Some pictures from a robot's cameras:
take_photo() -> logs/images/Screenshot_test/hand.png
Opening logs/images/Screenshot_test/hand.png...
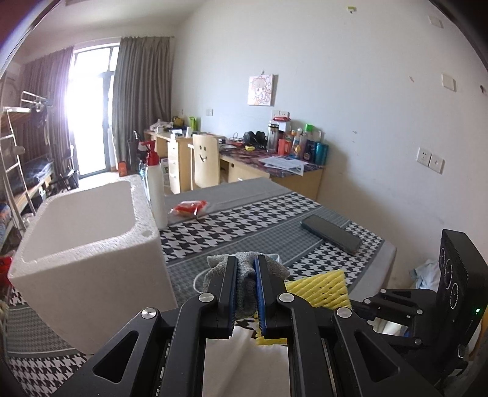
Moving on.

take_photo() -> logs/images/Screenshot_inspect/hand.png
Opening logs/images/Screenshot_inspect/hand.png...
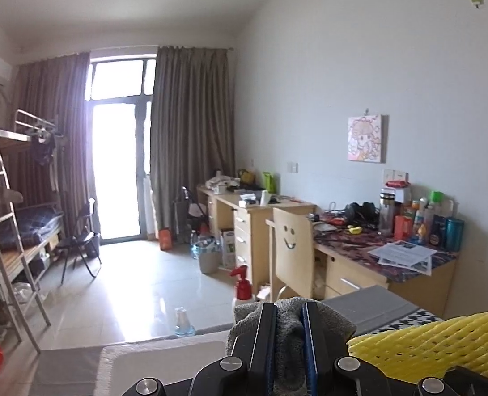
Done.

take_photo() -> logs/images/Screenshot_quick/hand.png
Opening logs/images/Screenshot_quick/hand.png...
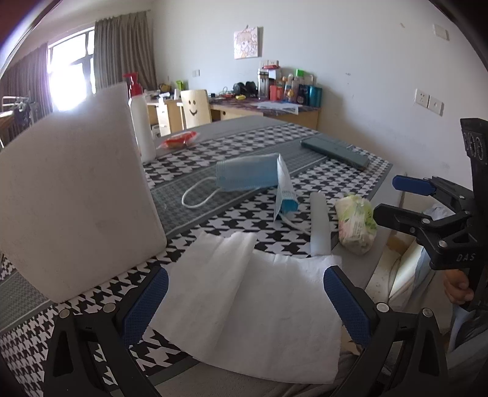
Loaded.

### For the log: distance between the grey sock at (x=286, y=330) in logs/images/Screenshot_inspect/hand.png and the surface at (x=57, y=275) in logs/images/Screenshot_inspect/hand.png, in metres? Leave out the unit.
3.272

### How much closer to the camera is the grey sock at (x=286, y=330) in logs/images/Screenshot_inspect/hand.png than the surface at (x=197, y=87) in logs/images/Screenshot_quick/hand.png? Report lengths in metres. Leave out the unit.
1.795

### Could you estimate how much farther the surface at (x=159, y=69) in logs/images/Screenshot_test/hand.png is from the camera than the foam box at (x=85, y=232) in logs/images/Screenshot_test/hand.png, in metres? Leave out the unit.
2.346

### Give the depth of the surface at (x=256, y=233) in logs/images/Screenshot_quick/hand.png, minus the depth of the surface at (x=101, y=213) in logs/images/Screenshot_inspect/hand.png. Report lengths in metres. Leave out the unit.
-3.327

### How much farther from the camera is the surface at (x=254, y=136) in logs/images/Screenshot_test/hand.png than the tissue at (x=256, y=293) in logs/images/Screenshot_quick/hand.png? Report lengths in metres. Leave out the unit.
1.238

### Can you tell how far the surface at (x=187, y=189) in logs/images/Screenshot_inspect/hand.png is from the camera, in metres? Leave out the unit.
3.673

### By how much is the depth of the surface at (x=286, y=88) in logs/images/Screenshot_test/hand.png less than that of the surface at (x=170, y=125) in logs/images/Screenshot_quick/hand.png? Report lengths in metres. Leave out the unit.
0.375

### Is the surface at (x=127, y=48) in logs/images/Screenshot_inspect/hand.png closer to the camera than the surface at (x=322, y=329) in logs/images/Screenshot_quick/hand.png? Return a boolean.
False

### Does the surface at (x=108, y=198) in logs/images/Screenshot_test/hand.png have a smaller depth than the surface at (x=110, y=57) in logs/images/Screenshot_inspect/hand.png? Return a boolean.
True

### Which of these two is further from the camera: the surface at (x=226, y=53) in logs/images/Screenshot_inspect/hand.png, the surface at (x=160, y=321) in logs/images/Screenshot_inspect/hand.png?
surface at (x=226, y=53) in logs/images/Screenshot_inspect/hand.png

